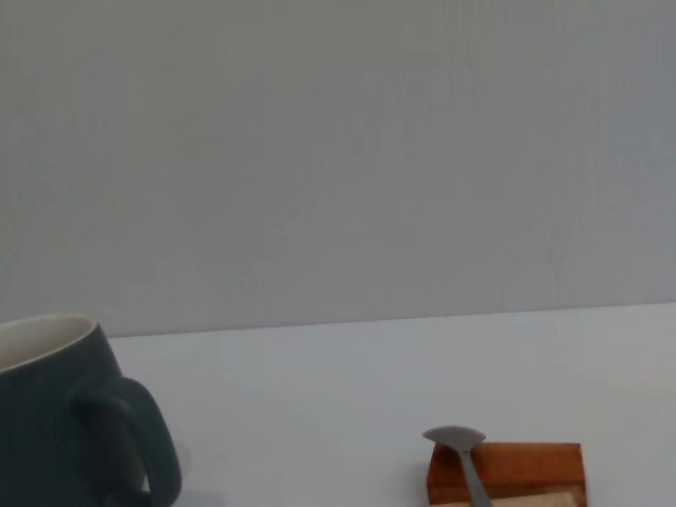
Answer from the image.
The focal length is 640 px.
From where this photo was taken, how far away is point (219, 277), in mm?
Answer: Approximately 523 mm.
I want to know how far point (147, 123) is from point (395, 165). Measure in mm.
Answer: Approximately 190 mm.
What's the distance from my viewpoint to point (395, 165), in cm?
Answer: Approximately 47.5 cm.
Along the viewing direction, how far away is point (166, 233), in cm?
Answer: Approximately 51.6 cm.
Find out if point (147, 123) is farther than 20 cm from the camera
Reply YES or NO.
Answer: YES.
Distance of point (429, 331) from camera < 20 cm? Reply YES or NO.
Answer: NO.
